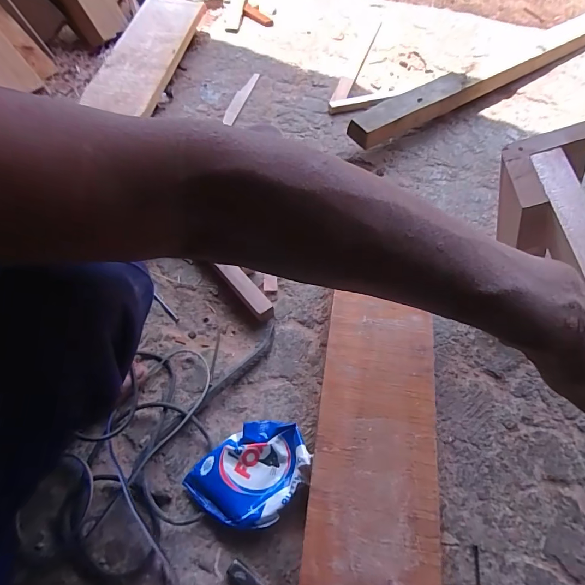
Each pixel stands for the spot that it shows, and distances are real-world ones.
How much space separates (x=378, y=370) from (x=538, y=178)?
296mm

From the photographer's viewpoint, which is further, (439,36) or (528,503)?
(439,36)

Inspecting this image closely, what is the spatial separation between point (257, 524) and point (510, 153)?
0.52 metres

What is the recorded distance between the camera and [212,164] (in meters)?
0.18

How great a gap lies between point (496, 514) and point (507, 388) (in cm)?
18.0

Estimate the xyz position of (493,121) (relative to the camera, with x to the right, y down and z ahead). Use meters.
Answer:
(0.497, -0.422, 0.923)

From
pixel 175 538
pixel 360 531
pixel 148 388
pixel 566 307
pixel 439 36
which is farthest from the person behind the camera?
pixel 439 36

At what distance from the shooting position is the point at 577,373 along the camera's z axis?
0.715 feet

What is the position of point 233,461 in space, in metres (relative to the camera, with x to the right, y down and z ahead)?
(-0.079, 0.226, 0.499)

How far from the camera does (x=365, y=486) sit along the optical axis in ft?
1.47

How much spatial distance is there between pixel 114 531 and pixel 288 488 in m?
0.23

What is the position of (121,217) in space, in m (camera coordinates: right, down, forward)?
(-0.083, -0.037, 0.182)

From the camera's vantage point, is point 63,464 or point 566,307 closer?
point 566,307

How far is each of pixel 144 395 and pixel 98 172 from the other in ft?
1.56

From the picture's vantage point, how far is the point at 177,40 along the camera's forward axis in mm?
995

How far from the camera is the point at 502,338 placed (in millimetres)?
219

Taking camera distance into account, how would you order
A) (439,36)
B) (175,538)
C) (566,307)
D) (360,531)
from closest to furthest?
(566,307), (360,531), (175,538), (439,36)

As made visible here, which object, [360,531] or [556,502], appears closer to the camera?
[360,531]

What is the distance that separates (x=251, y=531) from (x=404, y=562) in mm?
191

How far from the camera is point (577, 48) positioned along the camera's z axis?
1043 mm

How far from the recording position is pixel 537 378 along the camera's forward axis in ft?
1.90

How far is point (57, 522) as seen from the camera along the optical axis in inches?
18.94

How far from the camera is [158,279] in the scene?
67.1cm
